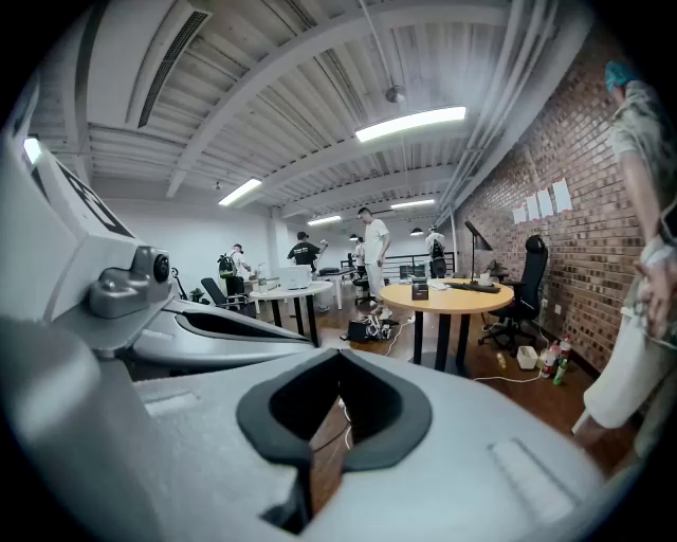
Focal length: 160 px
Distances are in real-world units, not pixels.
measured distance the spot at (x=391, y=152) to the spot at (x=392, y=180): 0.87 m
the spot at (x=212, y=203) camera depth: 3.18 m
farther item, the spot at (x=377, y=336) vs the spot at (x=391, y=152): the spot at (x=391, y=152)
